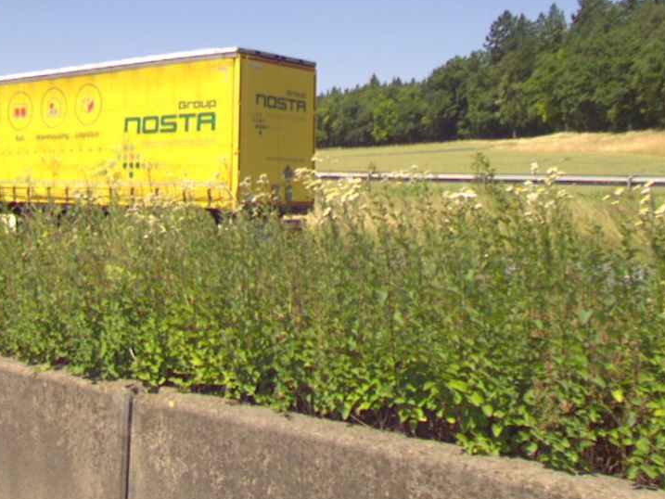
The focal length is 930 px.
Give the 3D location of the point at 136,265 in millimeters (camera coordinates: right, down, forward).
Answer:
(-917, 78, 4287)

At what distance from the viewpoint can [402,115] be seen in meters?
17.8

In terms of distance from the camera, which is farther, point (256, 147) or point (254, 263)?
point (256, 147)

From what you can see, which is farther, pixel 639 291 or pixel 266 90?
pixel 266 90

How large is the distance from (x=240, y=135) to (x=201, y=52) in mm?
1818

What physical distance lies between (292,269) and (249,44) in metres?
12.9

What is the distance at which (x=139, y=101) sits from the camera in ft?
59.5

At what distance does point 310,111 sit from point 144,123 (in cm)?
399

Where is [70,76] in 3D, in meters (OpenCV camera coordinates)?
(-5.65, -3.61, 19.21)

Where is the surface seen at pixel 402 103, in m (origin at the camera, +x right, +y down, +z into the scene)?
(1.29, -2.70, 17.81)

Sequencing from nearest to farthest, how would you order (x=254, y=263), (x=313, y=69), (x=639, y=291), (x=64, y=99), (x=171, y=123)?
(x=639, y=291)
(x=254, y=263)
(x=313, y=69)
(x=171, y=123)
(x=64, y=99)

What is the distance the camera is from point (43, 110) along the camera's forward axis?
1980 cm

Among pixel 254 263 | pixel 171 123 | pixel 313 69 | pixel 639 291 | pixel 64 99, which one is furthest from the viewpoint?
pixel 64 99

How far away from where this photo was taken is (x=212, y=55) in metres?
17.0

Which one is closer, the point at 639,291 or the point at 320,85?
the point at 639,291

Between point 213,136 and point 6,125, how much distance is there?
6358 millimetres

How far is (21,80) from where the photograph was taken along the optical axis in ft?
65.9

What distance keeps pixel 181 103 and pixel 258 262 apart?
14305 mm

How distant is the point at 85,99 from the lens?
19.0 meters

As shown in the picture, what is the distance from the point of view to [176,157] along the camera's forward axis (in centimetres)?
1762

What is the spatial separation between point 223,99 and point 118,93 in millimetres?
2863

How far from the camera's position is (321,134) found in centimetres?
1582

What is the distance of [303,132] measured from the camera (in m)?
16.0
